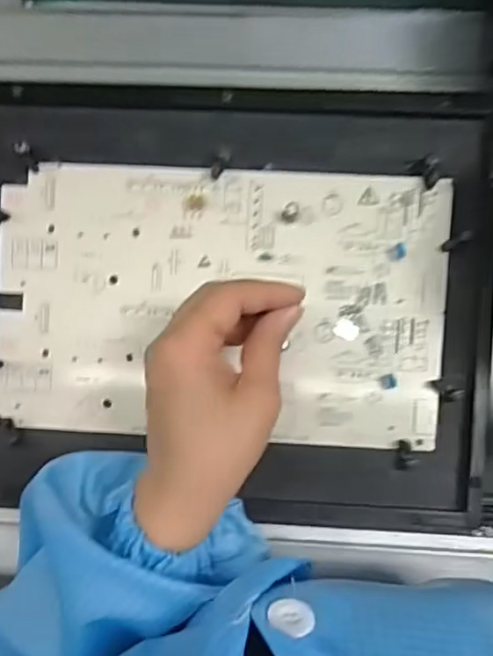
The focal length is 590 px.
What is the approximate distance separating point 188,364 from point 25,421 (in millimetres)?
166

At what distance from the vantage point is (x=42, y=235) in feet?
1.305

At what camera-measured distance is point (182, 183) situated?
403mm

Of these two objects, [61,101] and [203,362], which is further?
[61,101]

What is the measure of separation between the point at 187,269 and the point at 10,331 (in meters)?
0.126

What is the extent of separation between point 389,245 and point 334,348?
2.90 inches

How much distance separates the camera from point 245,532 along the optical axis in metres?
0.326

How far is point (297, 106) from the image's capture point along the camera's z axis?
40.4 centimetres

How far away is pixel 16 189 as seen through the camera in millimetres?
401

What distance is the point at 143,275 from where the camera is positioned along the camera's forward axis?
39.8 centimetres

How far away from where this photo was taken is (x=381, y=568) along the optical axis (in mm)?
368

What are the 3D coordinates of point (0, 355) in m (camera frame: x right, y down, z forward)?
(-0.165, 0.018, 0.388)

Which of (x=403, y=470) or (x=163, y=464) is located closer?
(x=163, y=464)

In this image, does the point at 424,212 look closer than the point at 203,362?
No

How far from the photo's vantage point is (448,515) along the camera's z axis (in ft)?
1.215

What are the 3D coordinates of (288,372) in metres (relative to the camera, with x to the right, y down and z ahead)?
(0.027, 0.030, 0.391)

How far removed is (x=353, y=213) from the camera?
1.331ft

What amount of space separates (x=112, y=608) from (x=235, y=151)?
0.287 metres

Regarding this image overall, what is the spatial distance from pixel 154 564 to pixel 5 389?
17.2 cm

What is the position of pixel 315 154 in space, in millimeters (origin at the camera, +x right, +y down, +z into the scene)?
(43, -108, 404)

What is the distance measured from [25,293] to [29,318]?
1.6 cm
